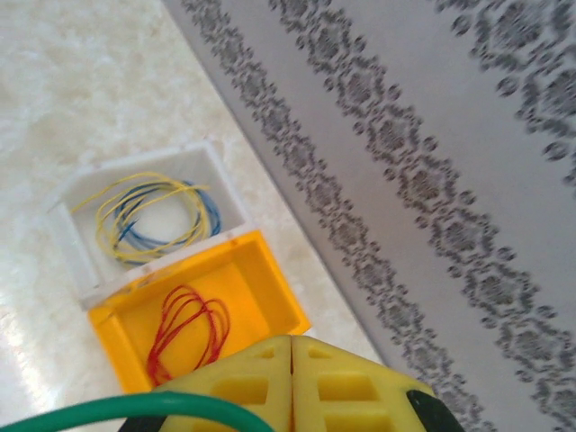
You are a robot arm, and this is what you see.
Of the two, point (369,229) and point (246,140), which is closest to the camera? Should be point (369,229).
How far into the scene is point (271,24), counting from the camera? Roughly 42.0 cm.
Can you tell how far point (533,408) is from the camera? It's about 34.8 cm away.
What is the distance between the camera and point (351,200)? About 42.9 cm.
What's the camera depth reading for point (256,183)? 51.0 cm from the camera.
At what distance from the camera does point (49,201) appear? 34.3 cm from the camera.
